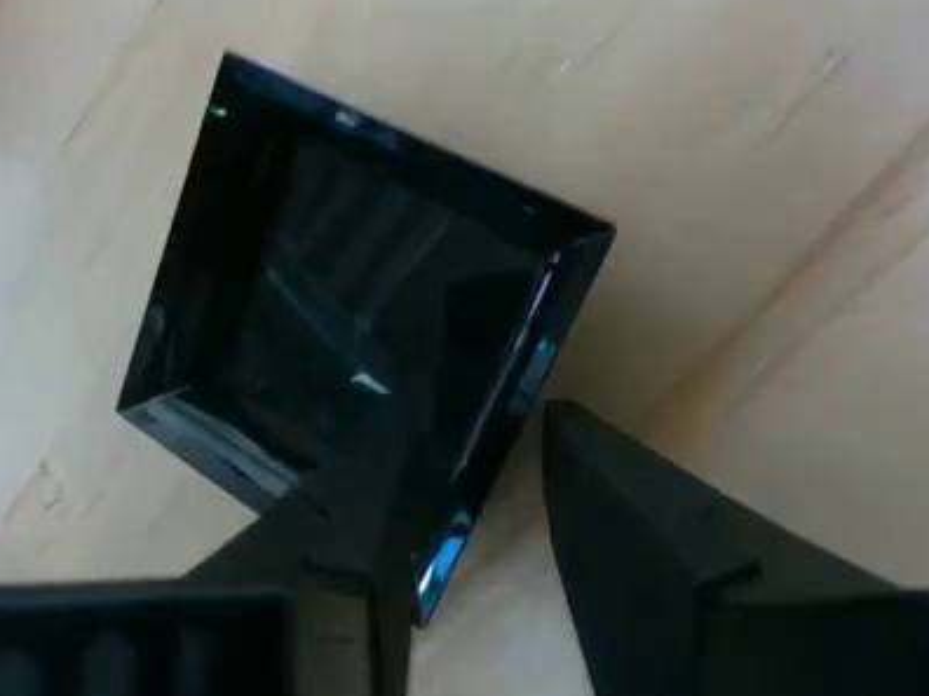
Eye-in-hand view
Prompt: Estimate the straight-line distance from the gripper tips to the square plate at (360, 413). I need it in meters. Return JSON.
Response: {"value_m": 0.019}

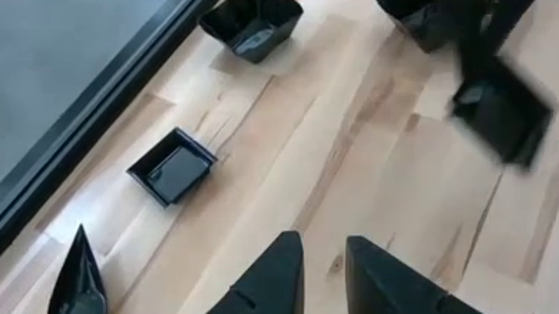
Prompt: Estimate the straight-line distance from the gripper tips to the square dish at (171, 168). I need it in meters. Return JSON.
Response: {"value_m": 0.336}

